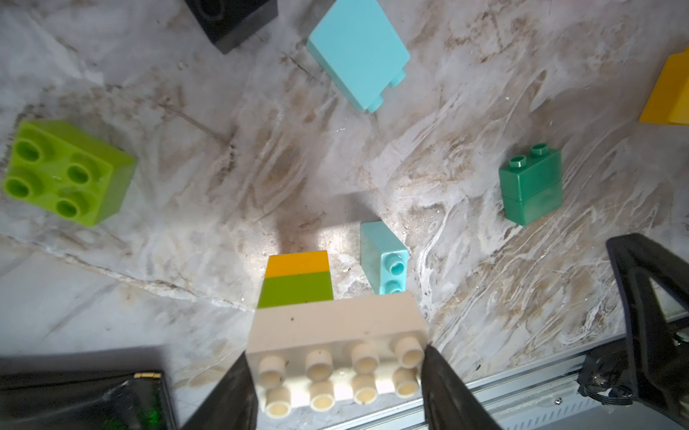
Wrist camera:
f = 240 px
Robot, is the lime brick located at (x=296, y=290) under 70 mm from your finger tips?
Yes

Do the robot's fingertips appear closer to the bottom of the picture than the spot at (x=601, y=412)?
No

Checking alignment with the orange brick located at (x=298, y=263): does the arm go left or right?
left

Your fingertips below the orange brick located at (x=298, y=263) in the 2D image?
Yes

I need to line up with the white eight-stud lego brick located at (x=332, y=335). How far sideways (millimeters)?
left 3

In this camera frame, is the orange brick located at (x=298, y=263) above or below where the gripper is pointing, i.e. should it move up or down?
up

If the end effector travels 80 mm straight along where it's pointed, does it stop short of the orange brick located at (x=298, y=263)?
No

